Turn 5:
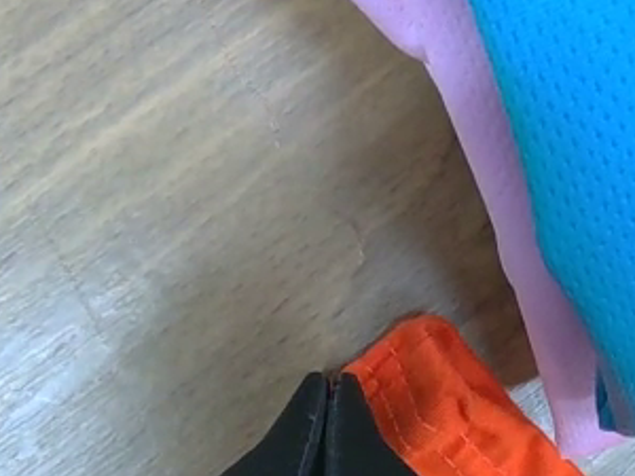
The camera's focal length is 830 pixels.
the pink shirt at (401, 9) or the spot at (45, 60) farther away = spot at (45, 60)
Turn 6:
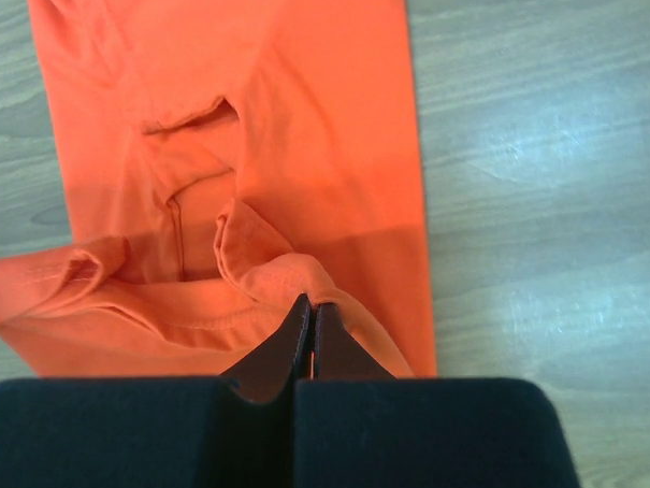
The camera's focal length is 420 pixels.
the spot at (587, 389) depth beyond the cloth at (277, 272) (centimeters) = 7.2
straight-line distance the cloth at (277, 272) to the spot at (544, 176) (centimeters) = 15.1
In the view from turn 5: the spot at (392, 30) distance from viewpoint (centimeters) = 11.4
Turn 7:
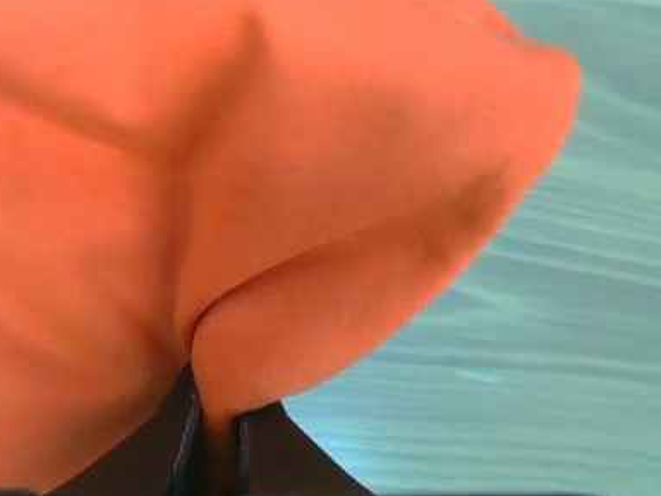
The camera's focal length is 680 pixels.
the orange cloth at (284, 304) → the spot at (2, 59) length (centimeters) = 6.8
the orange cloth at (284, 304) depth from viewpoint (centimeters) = 12.6
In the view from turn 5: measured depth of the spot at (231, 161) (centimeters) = 15.2
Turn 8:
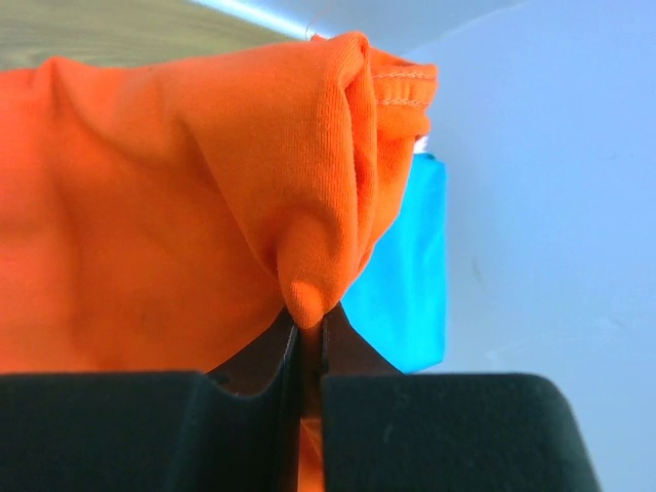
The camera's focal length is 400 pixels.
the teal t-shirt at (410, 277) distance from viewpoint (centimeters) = 32.6
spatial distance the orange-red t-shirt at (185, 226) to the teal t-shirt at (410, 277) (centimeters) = 21.6
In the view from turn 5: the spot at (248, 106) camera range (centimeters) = 15.2
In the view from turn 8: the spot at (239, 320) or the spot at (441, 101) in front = spot at (239, 320)
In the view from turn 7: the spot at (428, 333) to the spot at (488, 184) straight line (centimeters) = 5.1
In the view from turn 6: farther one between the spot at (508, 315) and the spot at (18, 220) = spot at (18, 220)
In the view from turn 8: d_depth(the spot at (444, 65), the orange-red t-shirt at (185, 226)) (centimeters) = 29.5
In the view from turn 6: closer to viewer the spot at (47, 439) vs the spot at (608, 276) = spot at (47, 439)
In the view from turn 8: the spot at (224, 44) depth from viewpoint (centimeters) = 30.0
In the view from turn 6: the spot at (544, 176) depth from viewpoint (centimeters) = 21.5
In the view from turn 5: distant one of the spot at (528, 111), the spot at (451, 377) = spot at (451, 377)
